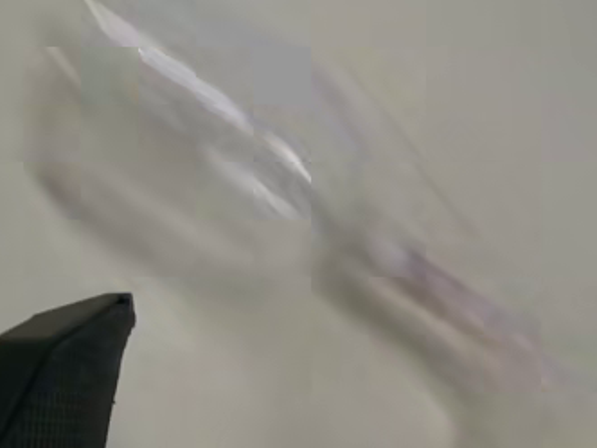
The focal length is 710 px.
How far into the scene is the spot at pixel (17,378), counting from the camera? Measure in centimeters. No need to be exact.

roughly 7 cm

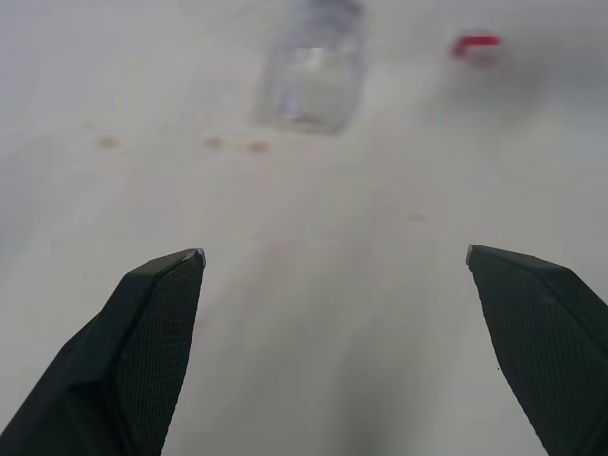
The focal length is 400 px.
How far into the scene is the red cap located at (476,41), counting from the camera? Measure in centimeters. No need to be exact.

roughly 32 cm

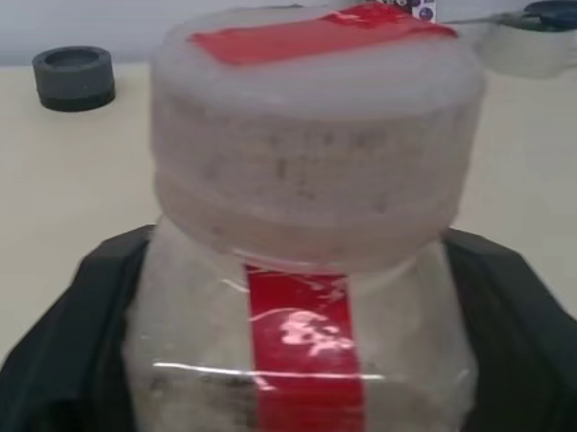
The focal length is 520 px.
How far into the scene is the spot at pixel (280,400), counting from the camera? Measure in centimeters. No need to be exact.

roughly 6 cm

